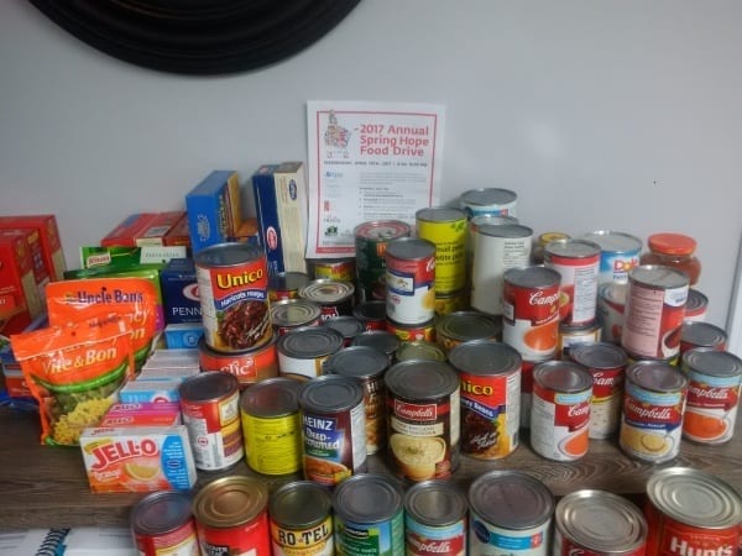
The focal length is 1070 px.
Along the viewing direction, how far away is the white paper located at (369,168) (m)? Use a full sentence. In this image, the depth of the white paper located at (369,168) is roughly 1.5 m.
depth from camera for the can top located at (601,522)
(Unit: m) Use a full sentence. The can top located at (601,522) sits 1.1 m from the camera.
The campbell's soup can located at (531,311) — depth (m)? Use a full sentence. The campbell's soup can located at (531,311) is at a depth of 1.2 m.
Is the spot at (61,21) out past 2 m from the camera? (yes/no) no
